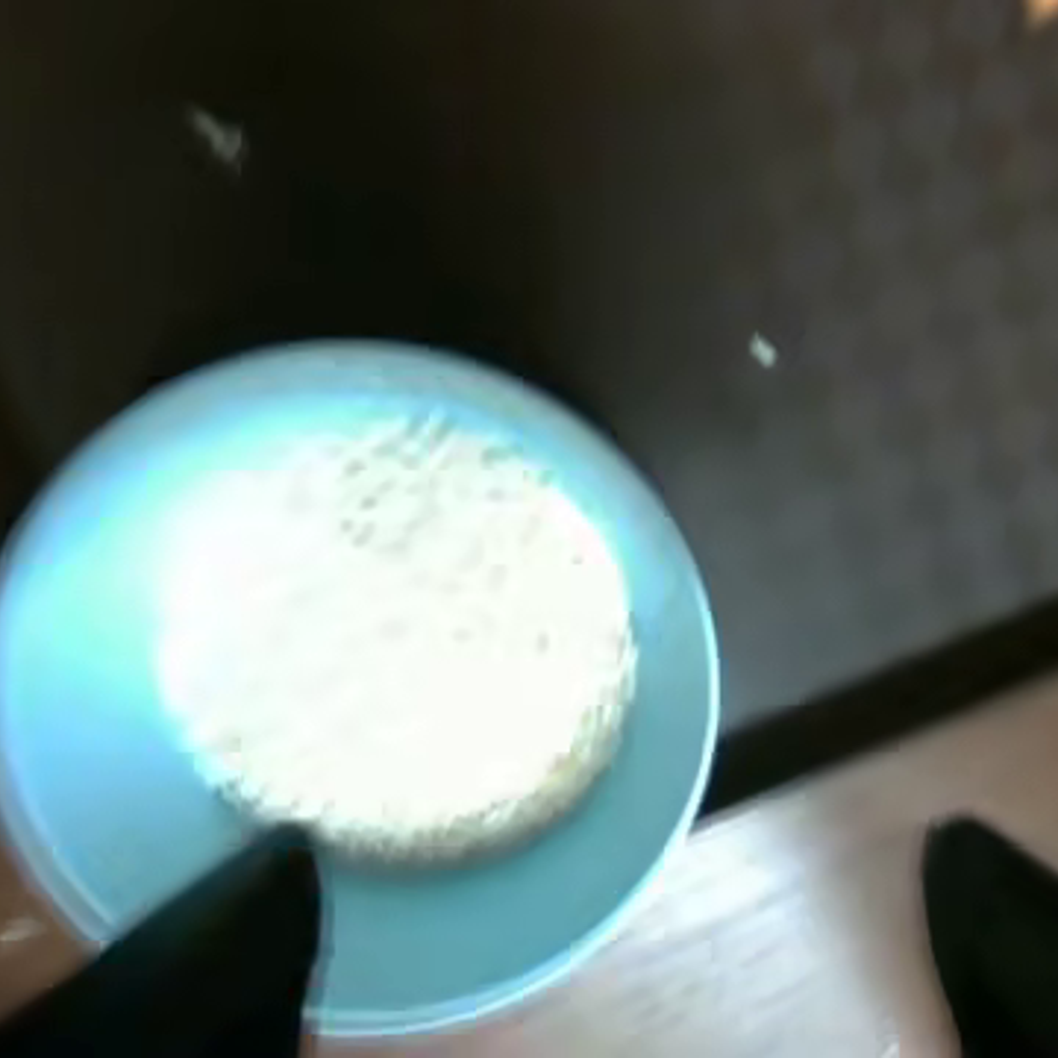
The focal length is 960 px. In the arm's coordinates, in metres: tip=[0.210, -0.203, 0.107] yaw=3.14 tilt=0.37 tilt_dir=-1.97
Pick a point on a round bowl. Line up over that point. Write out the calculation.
Round bowl: at (354, 662)
Where the gripper would land: (548, 649)
Gap right in the picture ≈ -0.038 m
Gap up in the picture ≈ -0.004 m
Picture right, in the arm's axes = (cos(yaw), sin(yaw)) = (cos(3.14), sin(3.14)) = (-1.000, 0.002)
Picture up, in the arm's axes = (-sin(yaw), cos(yaw)) = (-0.002, -1.000)
Move = gap right × picture right + gap up × picture up = -0.038 × (-1.000, 0.002) + (-0.004) × (-0.002, -1.000) = (0.038, 0.004) m
Goal = tip + move = (0.210, -0.203) + (0.038, 0.004) = (0.248, -0.199) m
Distance to move = √(0.038² + 0.004²) = 0.038 m
Lined up already (within 0.02 m)? 0.038 ≥ 0.02, so no
